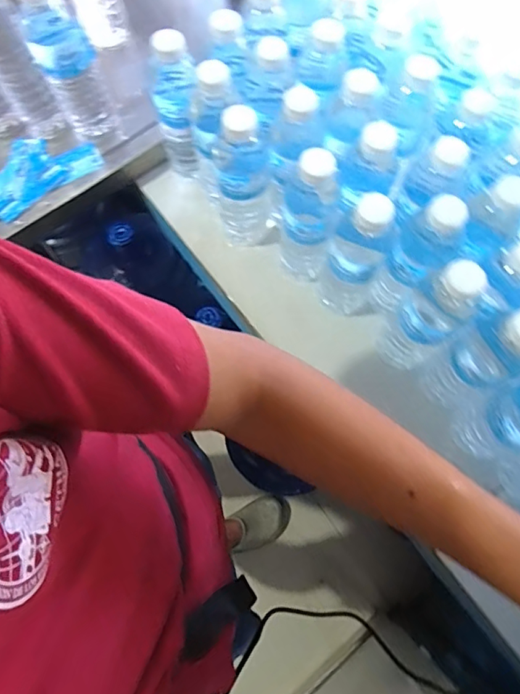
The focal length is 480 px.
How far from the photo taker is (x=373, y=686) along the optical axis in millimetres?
1187

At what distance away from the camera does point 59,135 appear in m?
0.629

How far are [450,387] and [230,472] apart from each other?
2.921ft

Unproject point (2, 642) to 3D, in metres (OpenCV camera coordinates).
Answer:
(-0.104, 0.119, 0.209)

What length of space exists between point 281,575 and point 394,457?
1.075 metres

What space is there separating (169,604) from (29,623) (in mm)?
157

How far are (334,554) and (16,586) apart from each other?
119.4 centimetres

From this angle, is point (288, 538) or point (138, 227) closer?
point (138, 227)

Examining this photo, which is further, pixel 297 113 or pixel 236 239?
pixel 236 239

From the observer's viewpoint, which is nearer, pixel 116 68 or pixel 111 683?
pixel 111 683

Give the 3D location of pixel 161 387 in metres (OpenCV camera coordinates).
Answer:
(-0.051, 0.020, 0.251)

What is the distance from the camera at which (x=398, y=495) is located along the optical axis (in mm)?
310

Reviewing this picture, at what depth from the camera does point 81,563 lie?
278 mm

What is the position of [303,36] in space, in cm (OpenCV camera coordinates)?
(5.2, -37.0, 54.2)

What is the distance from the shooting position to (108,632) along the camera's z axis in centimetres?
28.5

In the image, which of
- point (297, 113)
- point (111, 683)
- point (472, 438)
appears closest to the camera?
point (111, 683)

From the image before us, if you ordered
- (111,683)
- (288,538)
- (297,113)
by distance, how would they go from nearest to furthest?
(111,683) → (297,113) → (288,538)

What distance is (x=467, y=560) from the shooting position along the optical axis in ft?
1.044

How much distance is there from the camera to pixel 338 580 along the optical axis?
50.05 inches

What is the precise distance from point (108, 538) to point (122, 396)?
0.120 m

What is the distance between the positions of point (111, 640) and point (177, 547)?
11.2 centimetres

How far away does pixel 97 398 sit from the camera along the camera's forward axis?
235 millimetres

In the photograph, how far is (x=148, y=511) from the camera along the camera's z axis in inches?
14.79
